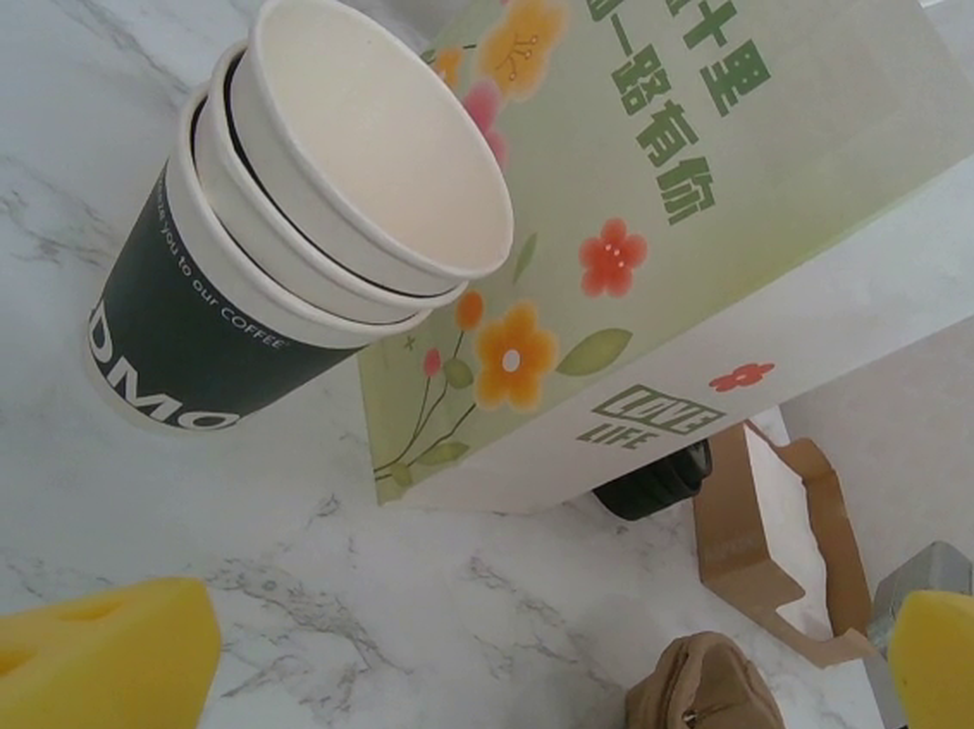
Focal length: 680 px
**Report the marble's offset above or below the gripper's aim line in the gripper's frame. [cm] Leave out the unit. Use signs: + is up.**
-17.0

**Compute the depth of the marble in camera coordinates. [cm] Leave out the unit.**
29.3

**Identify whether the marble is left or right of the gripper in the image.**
left

